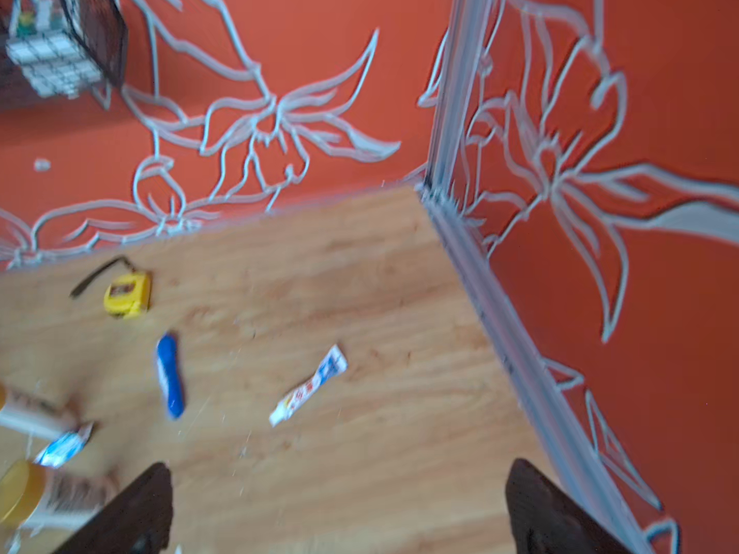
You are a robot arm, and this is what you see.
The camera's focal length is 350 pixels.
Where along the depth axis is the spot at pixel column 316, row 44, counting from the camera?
47.6 cm
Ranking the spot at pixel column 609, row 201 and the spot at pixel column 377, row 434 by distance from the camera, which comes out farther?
the spot at pixel column 377, row 434
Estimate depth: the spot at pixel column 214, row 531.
32.4 cm
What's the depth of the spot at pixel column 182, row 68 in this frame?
44.4 cm
